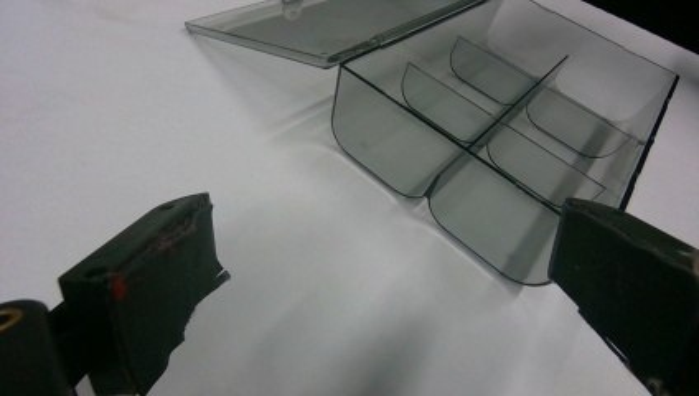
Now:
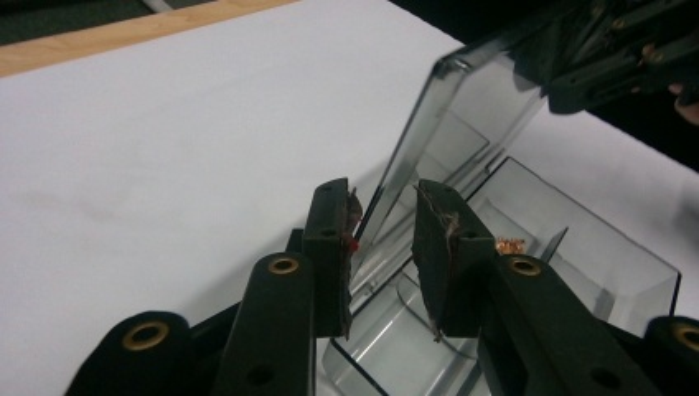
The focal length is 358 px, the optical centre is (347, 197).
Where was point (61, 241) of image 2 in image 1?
[74, 27]
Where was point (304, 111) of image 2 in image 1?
out of view
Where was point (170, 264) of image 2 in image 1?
[180, 54]
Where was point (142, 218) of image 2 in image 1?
[152, 22]
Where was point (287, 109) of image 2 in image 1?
out of view
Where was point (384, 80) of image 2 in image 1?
out of view
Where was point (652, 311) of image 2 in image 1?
[648, 113]
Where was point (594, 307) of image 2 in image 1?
[592, 130]
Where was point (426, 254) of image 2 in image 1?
on the gripper
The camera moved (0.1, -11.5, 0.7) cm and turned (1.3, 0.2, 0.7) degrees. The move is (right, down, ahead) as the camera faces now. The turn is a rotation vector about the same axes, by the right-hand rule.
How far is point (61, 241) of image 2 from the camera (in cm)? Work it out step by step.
Match in image 1: (74, 27)
Lens distortion: small
Without the rotation = (74, 27) rotated by (-1.3, -0.2, -0.7) degrees = (73, 40)
Parallax in y = 40 − 241 = -201 px
Pixels from centre = 40 − 197 = -157 px
Depth = (focal length × move down − pixels from centre × move ahead) ÷ parallax = (358 × (-11.5) − (-157) × 0.7) ÷ (-201) = (-4117 − (-109.9)) ÷ (-201) = -4007.1 ÷ (-201) = 19.9 cm
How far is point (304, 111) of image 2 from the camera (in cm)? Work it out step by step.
Match in image 1: out of view, so can't triangulate
Estimated depth ≈ 30.7 cm
